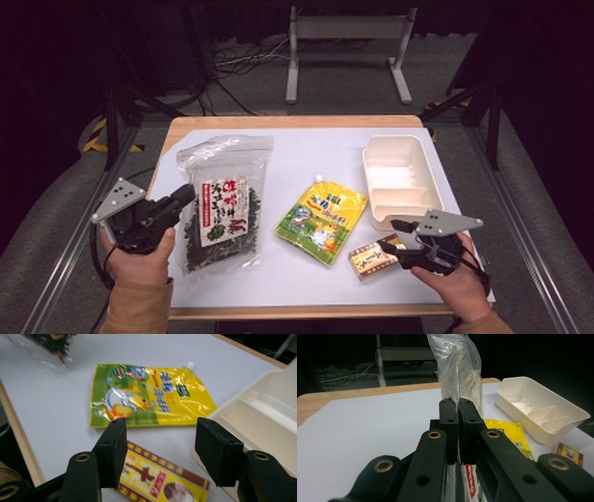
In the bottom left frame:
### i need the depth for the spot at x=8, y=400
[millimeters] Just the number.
254

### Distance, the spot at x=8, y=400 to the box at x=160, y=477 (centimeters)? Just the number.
27.9

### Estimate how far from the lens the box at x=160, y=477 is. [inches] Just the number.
6.6

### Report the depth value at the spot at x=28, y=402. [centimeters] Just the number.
25.1

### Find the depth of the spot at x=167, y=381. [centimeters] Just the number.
29.1

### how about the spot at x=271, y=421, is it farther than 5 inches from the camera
Yes.

